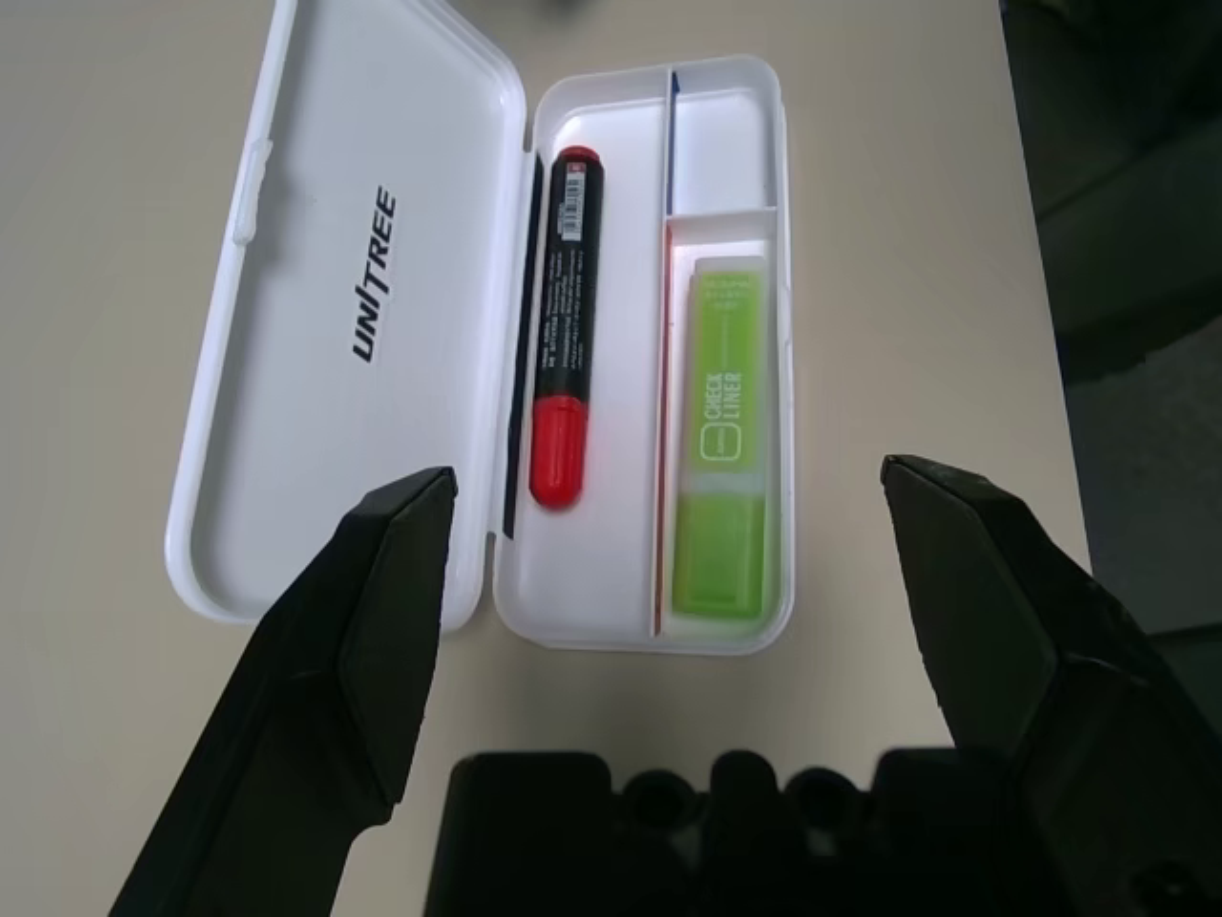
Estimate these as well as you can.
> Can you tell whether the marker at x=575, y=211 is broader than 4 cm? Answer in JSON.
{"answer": false}
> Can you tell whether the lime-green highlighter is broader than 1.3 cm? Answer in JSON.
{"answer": true}
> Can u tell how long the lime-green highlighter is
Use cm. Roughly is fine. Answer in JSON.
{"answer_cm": 11}
